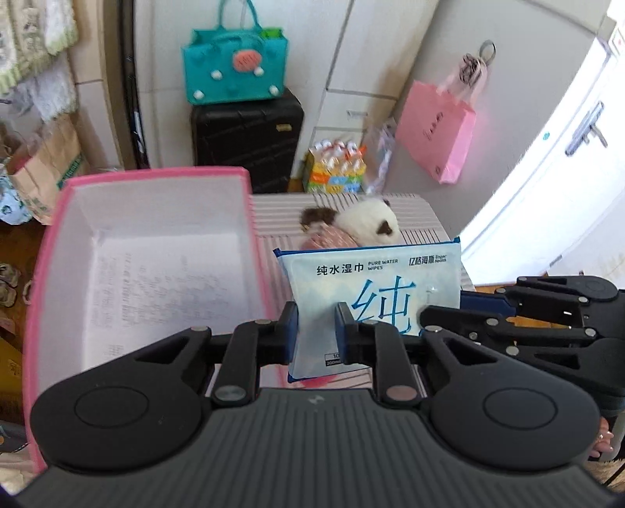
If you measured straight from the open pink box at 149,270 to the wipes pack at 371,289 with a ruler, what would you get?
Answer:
26.5cm.
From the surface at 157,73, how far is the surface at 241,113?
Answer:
36.4cm.
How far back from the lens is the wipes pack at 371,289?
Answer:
17.2cm.
